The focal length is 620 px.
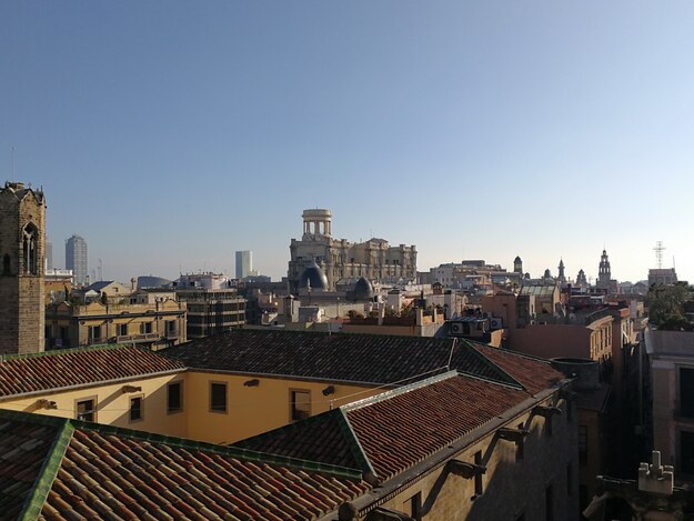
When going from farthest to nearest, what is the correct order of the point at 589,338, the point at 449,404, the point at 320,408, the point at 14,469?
1. the point at 589,338
2. the point at 320,408
3. the point at 449,404
4. the point at 14,469

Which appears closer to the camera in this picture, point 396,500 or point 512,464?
point 396,500

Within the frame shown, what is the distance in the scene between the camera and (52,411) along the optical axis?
16.1m

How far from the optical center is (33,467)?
8.03m

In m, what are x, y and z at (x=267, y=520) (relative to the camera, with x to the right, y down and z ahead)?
(-1.01, 3.30, 7.85)

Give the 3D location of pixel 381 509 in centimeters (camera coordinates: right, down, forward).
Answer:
(51, 369, 918)

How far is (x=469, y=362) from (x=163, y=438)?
11474 millimetres

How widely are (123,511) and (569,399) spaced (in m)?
16.0

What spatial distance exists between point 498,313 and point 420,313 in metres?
10.8

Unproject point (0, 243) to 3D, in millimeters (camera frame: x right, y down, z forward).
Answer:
(-18541, -883, 33142)

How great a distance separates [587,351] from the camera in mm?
30738

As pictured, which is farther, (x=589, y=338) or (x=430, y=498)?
(x=589, y=338)

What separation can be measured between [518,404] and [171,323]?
4541 centimetres

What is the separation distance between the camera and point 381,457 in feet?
35.5

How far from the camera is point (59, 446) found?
8378 millimetres

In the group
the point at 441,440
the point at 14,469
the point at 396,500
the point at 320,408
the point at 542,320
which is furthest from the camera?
the point at 542,320

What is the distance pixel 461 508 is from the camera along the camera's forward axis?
1258 cm

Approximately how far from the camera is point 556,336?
1247 inches

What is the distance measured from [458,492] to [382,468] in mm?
2849

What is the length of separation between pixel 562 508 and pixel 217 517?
14614 mm

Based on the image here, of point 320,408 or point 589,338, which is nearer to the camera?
point 320,408

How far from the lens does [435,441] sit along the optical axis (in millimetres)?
12130

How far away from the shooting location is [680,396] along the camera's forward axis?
919 inches
